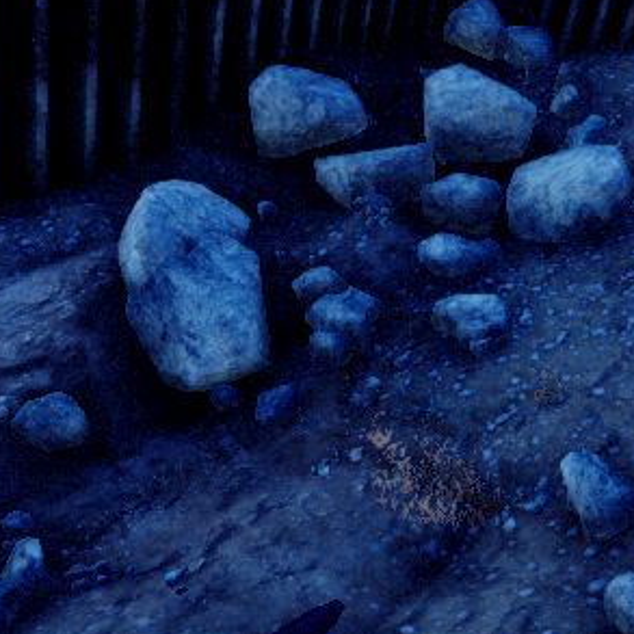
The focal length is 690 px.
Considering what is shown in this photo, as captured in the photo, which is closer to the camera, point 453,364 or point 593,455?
point 593,455

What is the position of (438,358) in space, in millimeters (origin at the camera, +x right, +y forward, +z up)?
(1048, 5767, -321)

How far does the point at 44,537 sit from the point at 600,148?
5902 millimetres

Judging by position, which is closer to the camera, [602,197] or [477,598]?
[477,598]

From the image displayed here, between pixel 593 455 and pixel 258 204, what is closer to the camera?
pixel 593 455

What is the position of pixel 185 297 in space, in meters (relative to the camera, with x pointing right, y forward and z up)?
(-0.97, 5.61, 0.19)

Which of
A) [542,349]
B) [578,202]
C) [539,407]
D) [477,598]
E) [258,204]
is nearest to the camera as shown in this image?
[477,598]

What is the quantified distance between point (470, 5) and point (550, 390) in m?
7.65

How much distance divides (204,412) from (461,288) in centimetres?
254

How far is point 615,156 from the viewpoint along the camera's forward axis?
6.39m

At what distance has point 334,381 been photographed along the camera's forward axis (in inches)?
231

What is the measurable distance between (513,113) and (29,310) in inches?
216

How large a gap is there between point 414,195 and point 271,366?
9.32 feet

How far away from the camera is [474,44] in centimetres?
1007

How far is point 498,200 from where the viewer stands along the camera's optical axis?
7.15 metres

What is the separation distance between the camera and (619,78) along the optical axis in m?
9.13

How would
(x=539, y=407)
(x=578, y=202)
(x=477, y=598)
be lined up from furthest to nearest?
(x=578, y=202) → (x=539, y=407) → (x=477, y=598)

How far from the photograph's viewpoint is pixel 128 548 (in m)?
4.86

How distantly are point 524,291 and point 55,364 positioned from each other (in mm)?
3879

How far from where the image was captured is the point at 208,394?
19.6 ft

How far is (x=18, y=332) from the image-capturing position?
5758mm

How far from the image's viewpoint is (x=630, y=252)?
6.08 m

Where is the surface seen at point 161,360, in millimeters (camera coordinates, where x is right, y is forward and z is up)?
(-1164, 5787, -301)
